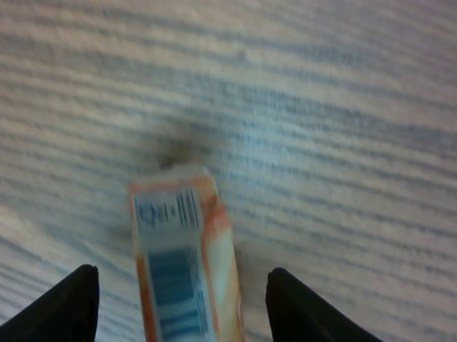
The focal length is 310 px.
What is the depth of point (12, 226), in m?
0.133
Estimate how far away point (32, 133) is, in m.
0.134
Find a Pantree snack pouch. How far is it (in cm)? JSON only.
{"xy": [181, 223], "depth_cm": 7.8}
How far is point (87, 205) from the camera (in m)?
0.133
